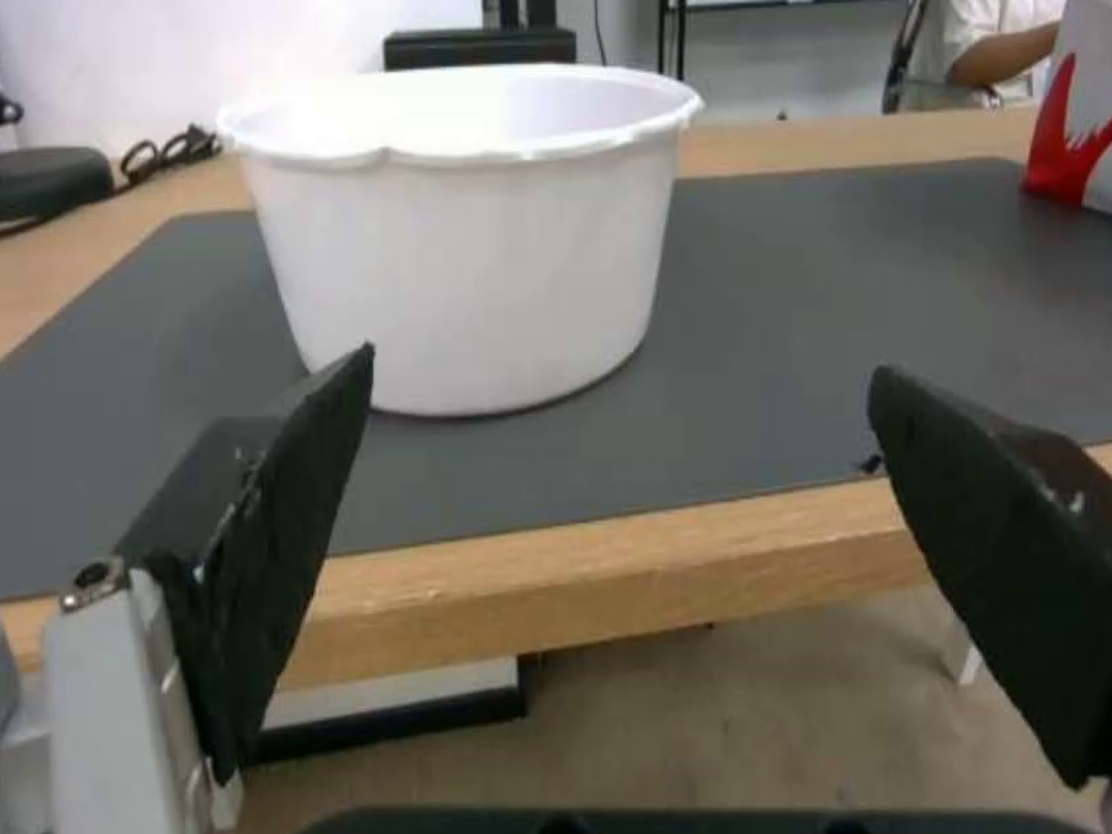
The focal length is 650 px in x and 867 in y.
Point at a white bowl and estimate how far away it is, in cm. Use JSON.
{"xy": [464, 219], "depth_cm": 24.2}
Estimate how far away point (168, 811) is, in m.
0.059
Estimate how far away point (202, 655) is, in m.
0.078
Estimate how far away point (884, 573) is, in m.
0.246
